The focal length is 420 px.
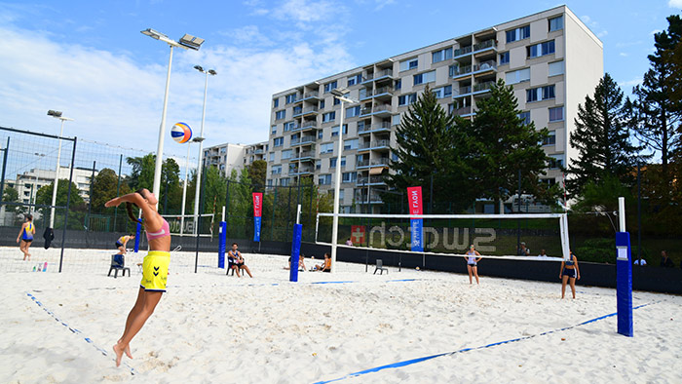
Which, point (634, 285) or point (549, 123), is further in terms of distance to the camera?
point (549, 123)

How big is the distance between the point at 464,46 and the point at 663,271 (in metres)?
35.0

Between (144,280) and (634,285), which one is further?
(634,285)

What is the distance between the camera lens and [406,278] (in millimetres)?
15633

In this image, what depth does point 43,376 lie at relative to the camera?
3.90m

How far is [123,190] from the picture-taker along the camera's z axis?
38812 mm

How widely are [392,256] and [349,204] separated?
3158cm

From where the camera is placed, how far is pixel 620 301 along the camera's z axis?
7.20m

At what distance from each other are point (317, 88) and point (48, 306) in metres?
57.0

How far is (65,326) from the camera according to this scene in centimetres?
573

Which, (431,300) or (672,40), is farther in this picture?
(672,40)

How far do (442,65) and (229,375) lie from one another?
46.2 meters

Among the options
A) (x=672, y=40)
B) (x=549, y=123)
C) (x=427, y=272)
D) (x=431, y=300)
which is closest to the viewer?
(x=431, y=300)

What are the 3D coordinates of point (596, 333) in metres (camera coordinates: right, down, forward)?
(4.34, 2.41, 7.12)

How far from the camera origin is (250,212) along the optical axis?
45.8m

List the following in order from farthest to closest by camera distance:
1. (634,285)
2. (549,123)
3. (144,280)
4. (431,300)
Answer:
1. (549,123)
2. (634,285)
3. (431,300)
4. (144,280)

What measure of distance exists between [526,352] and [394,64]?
161ft

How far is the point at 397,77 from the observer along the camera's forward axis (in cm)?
5062

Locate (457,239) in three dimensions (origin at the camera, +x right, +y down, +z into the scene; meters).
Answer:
(6.50, 2.64, 23.42)

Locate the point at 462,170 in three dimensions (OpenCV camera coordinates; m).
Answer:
(8.60, -1.56, 29.75)

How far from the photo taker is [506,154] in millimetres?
29969

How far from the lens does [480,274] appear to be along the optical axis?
18.9 meters

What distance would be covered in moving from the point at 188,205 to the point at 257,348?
47797mm
